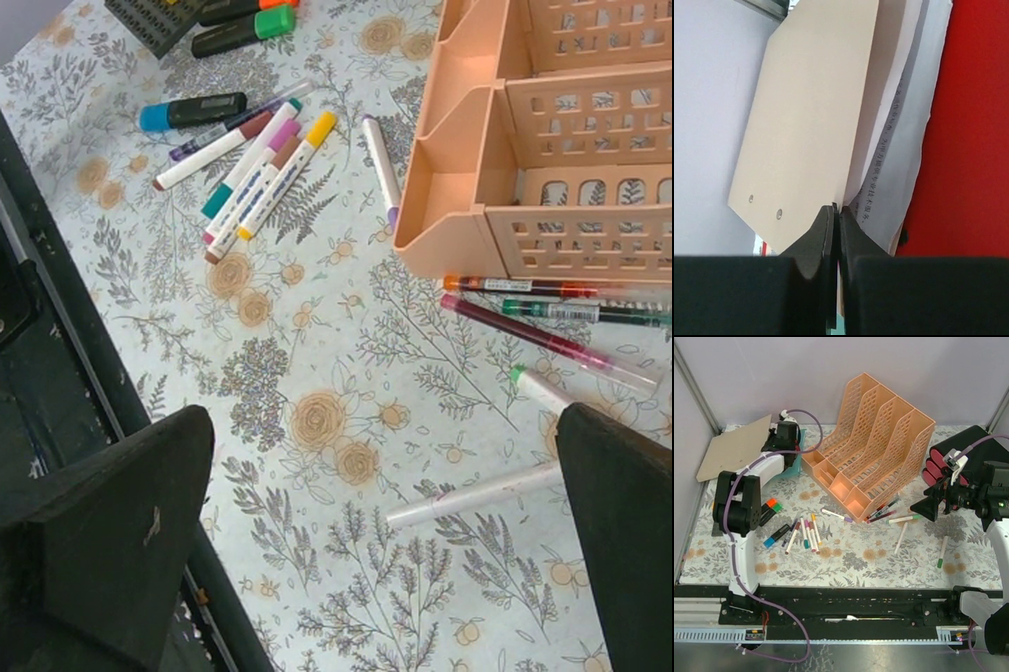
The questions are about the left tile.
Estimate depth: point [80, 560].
3.5 in
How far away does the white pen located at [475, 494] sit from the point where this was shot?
13.5 in
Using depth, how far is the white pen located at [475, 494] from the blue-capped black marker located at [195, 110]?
16.1 in
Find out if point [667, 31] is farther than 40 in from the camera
No
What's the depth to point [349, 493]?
15.2 in
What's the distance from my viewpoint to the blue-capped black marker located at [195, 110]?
21.5 in
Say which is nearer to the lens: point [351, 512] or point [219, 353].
Point [351, 512]
